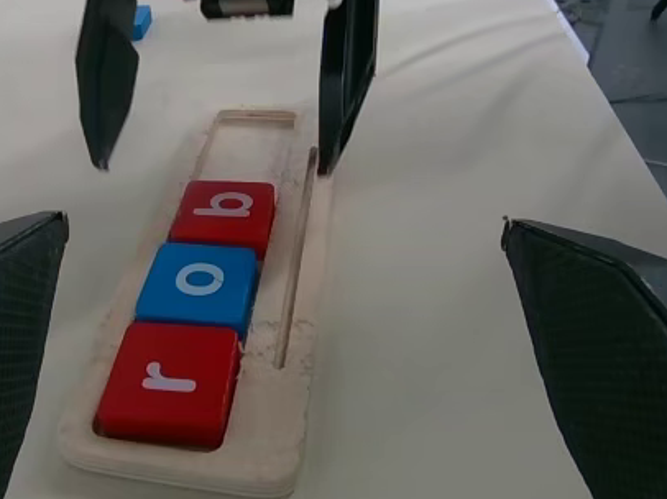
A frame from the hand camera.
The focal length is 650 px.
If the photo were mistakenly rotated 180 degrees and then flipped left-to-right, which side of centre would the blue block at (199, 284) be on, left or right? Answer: left
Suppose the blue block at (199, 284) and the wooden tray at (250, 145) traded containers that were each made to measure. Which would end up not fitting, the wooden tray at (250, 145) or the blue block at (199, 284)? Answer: the wooden tray
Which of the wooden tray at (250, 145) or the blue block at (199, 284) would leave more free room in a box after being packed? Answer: the blue block
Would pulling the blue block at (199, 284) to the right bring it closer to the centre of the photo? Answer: yes
